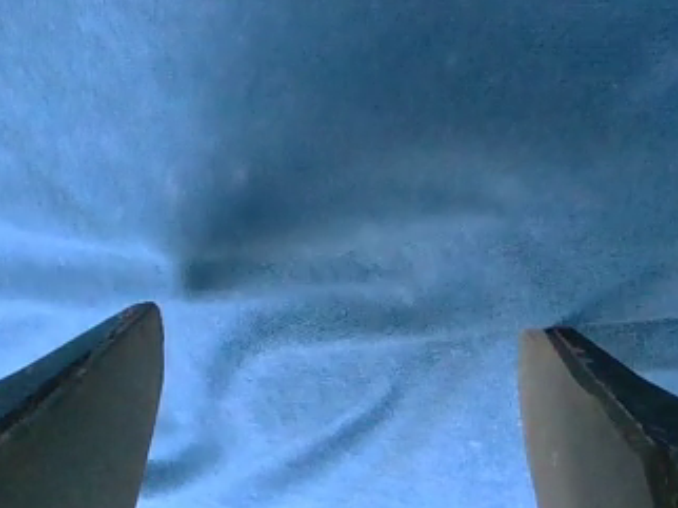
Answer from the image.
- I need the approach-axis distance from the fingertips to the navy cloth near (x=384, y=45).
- 0.8 centimetres
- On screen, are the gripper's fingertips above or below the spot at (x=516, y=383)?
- above
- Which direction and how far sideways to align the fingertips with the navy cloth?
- right by 0.8 centimetres
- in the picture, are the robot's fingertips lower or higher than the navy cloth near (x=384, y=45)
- lower
